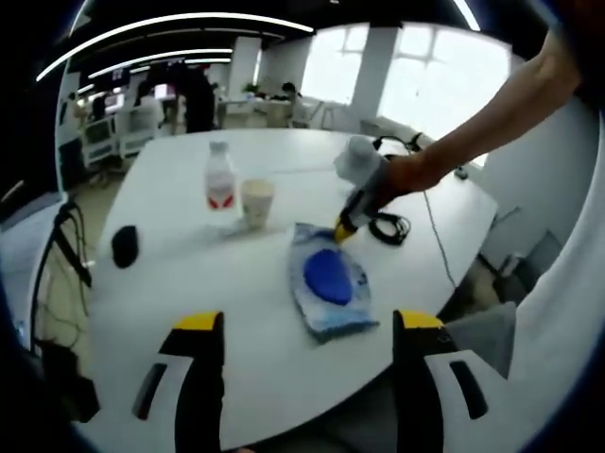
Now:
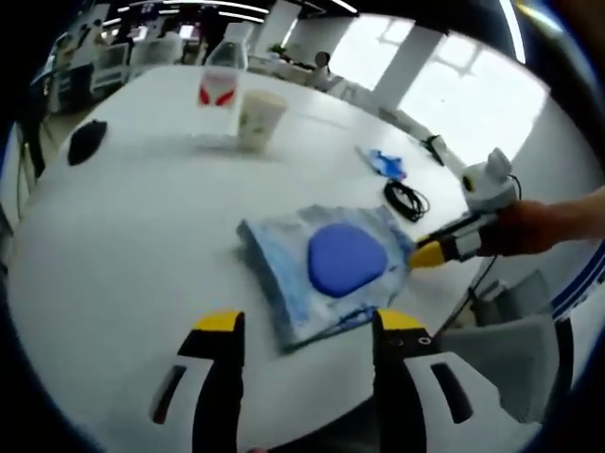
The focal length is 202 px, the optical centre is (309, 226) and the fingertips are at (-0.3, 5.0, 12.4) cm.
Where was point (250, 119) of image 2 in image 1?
[250, 208]
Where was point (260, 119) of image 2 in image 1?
[258, 208]
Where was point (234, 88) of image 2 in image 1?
[233, 192]
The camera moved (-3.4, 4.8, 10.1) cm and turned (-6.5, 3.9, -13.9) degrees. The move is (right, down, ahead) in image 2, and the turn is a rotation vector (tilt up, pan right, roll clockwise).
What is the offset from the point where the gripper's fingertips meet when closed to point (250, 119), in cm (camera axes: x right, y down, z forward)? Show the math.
Match in image 1: (250, 208)
Lens distortion: too large to triangulate
Estimated depth ≈ 23.7 cm
Right of the camera ≈ -8.0 cm
Down from the camera ≈ -14.5 cm
Offset = (right, down, depth) - fingertips = (-8.0, -14.5, 23.7) - (-0.3, 5.0, 12.4) = (-7.7, -19.5, 11.3) cm
Would closing now pinch that exact spot? no
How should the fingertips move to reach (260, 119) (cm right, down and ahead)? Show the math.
Match in image 1: (258, 208)
Lens distortion: too large to triangulate
Estimated depth ≈ 23.6 cm
Right of the camera ≈ -6.5 cm
Down from the camera ≈ -14.3 cm
Offset = (right, down, depth) - fingertips = (-6.5, -14.3, 23.6) - (-0.3, 5.0, 12.4) = (-6.2, -19.3, 11.2) cm
Would closing now pinch that exact spot? no
